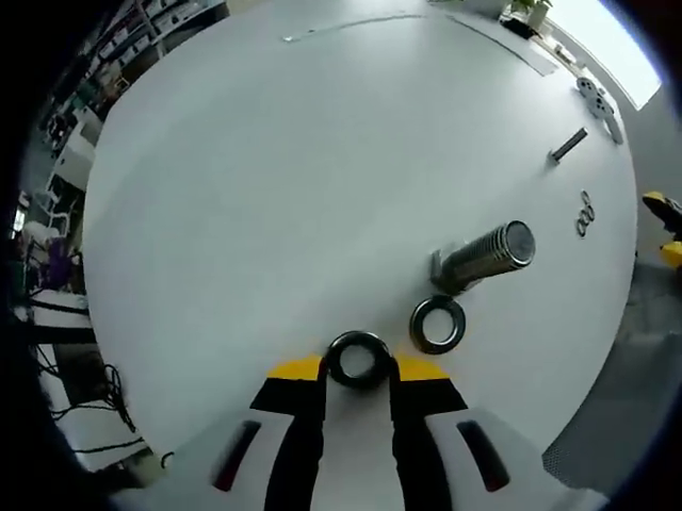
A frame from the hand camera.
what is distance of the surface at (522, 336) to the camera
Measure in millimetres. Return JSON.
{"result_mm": 124}
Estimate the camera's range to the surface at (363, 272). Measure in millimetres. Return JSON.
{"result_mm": 135}
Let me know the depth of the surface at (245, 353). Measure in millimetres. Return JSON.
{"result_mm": 126}
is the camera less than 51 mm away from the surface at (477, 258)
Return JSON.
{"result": false}
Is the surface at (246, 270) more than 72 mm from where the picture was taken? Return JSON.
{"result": true}
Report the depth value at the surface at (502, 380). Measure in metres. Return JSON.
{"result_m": 0.119}
